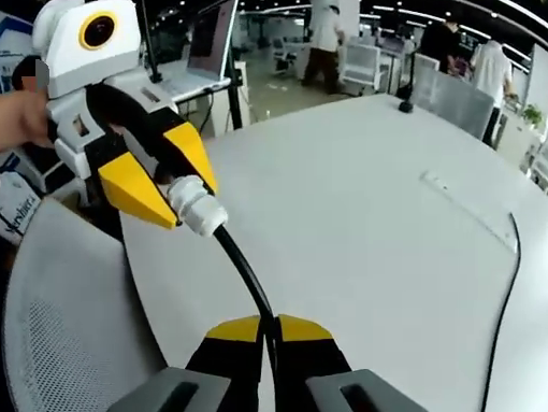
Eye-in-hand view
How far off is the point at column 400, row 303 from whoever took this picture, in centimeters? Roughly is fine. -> ~24 centimeters
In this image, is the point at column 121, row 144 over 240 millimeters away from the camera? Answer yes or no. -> no
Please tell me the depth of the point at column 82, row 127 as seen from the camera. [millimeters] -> ~97 millimeters
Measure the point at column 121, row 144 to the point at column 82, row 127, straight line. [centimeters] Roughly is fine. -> ~4 centimeters
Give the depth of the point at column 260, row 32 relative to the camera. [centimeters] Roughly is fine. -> ~413 centimeters
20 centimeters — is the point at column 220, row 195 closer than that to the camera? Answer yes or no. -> no
